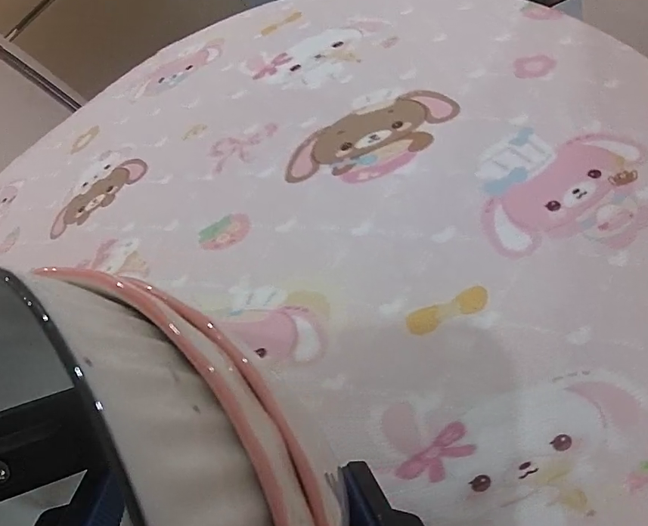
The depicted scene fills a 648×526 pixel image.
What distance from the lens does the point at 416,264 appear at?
0.651ft

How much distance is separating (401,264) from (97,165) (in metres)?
0.266

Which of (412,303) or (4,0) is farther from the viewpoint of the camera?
(4,0)

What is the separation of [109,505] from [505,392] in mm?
139

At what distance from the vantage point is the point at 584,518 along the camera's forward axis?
128mm

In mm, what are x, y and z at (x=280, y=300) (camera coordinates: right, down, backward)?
(-20, 17, -214)

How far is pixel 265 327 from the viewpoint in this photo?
21.0 centimetres

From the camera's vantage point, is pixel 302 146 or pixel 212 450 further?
pixel 302 146

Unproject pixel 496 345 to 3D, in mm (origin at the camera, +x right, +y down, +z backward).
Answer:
(68, 29, -170)

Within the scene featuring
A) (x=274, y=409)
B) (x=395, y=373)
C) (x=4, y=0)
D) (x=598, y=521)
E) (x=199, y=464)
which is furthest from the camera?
(x=4, y=0)

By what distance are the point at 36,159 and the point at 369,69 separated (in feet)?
1.116

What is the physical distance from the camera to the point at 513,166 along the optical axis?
0.203 meters

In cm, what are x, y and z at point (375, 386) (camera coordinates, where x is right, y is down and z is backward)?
(2.1, 4.8, -17.9)

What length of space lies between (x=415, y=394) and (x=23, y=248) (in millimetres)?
335

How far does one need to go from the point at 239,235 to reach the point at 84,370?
0.188m

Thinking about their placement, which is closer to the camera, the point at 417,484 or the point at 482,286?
the point at 417,484

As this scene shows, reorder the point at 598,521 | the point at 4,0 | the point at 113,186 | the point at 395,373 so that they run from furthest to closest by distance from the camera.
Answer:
1. the point at 4,0
2. the point at 113,186
3. the point at 395,373
4. the point at 598,521

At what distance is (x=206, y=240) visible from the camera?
9.83 inches

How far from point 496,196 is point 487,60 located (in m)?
0.097

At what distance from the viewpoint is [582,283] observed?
168 millimetres

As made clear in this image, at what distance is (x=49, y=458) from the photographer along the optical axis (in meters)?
0.075

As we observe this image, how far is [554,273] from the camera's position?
175 millimetres

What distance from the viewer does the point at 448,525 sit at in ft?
0.471
